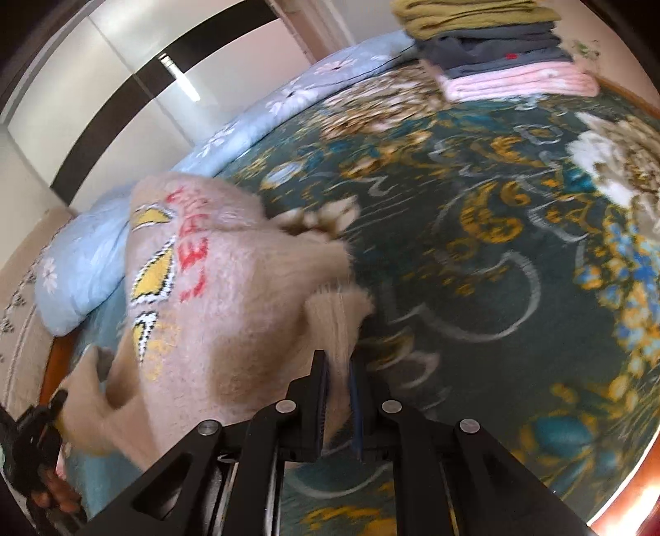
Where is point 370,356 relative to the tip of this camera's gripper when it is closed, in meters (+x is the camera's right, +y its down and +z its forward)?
(0.018, -0.001, 0.005)

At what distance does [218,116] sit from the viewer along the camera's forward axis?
127.7 cm

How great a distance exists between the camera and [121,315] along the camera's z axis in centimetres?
42.7

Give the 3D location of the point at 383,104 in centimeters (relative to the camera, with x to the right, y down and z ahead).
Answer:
(8.2, -31.4, 33.8)

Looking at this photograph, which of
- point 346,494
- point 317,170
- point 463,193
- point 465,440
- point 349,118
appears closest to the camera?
point 465,440

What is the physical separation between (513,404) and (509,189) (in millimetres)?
146

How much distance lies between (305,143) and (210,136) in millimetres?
795

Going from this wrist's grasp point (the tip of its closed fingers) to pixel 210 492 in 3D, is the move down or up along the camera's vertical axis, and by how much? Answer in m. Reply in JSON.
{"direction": "down", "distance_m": 0.017}

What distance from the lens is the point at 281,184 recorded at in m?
0.306

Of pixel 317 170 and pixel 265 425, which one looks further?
pixel 317 170

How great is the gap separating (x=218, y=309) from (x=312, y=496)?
0.116 m

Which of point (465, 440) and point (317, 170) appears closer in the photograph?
point (465, 440)

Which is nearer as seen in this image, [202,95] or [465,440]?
[465,440]

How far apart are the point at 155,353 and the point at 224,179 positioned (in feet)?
1.579

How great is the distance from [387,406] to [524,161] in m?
0.218

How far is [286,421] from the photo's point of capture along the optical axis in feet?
0.234

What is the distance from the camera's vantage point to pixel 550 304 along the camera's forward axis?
0.321ft

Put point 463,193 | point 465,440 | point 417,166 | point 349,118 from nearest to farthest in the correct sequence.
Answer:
point 465,440
point 463,193
point 417,166
point 349,118

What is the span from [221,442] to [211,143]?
0.812m

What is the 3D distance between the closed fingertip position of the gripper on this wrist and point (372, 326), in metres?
0.029

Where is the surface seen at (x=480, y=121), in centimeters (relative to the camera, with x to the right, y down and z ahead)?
(16.4, -19.1, 20.3)

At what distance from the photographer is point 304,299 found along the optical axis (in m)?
0.130

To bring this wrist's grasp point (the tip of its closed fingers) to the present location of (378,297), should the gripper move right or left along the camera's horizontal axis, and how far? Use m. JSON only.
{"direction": "right", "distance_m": 0.025}

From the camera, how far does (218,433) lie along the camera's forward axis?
0.062 metres

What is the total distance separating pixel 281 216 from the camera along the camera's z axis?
0.257m

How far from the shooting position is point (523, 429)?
0.078 m

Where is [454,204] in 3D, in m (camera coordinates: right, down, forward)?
(0.085, -0.061, 0.159)
